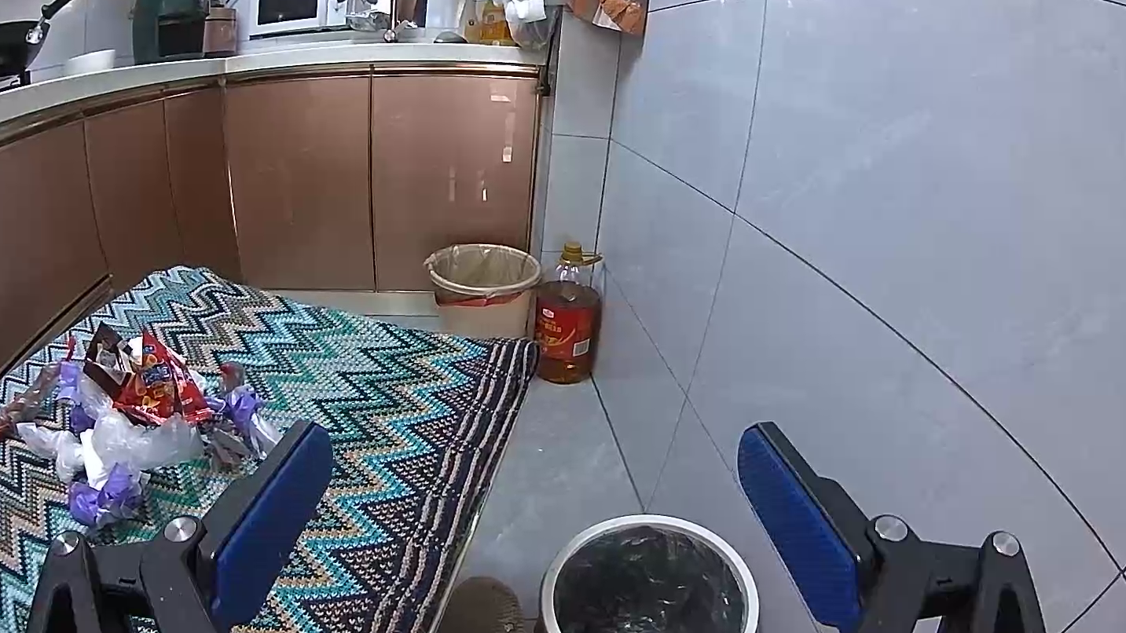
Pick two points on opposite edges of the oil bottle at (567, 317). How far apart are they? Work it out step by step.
Actual size ≈ 36.0 cm
Edge pixels: (566, 383), (570, 243)
Size in the image = √((570 − 566)² + (383 − 243)²) = 140 px
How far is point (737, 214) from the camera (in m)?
0.583
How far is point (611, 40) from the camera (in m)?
0.993
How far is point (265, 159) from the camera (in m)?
1.174
